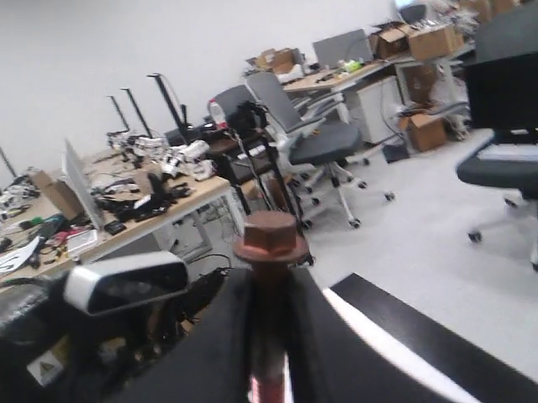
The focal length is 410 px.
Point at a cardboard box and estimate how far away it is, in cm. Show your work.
Pixel: (426, 129)
Opposite edges: (418, 114), (428, 150)
Apparent span = sqrt((428 - 418)^2 + (150 - 114)^2) = 37 px
True span ≈ 30.1 cm
Depth = focal length * true span / apparent span = 410 * 30.1 / 37 = 333.5 cm
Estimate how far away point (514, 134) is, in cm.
202.9
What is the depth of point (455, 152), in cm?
316.2
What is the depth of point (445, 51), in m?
3.125
